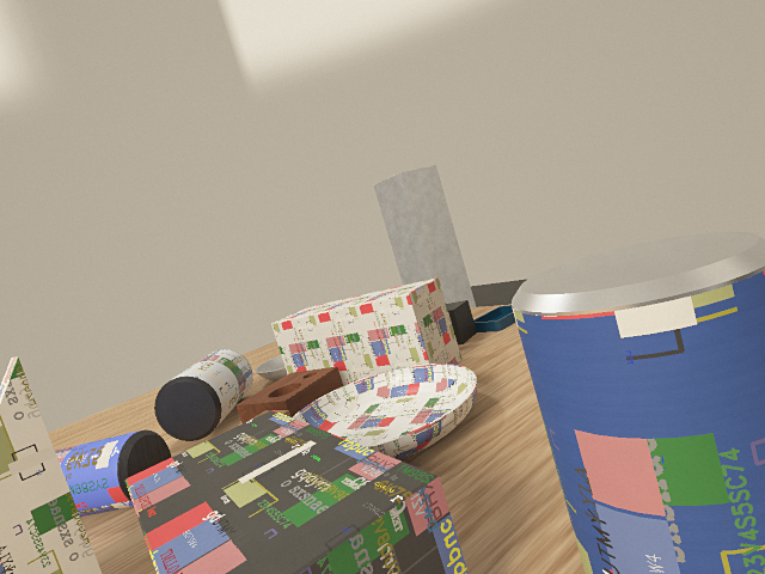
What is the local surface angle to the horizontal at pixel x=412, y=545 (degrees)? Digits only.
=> 90
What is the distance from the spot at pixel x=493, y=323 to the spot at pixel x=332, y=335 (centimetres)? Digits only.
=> 19.0
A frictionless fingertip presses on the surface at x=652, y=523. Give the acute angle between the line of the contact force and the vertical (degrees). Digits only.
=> 90
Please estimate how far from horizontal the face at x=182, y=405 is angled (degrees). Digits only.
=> 90
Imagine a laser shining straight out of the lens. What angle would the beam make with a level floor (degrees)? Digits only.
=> 6
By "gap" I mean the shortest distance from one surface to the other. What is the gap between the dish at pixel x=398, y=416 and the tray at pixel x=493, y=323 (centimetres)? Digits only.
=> 16.0
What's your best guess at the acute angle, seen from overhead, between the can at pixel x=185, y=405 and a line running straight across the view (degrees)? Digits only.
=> 90
